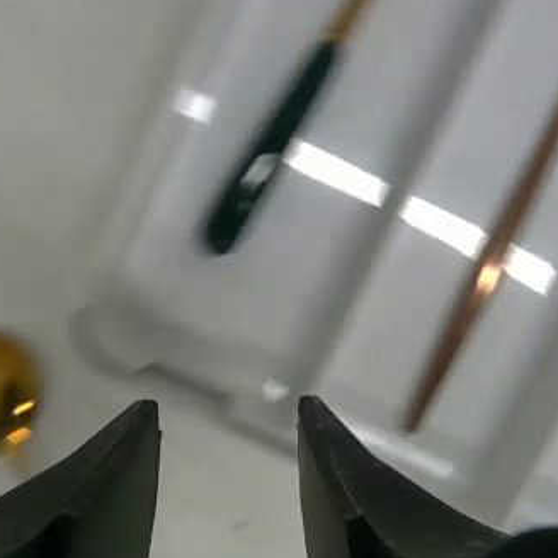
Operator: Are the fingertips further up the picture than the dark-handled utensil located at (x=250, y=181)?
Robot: no
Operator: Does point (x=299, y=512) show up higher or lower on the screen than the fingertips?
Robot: lower
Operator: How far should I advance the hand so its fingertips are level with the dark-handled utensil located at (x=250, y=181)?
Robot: 110 mm
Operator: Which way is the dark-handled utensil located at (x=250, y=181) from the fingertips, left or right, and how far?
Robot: right: 5 mm
